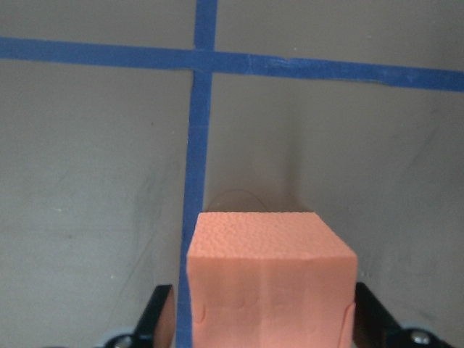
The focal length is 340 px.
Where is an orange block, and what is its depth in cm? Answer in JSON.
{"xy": [271, 275], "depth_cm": 11.9}
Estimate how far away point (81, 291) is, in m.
0.180
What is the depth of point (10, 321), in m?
0.182
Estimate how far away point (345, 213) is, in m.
0.175
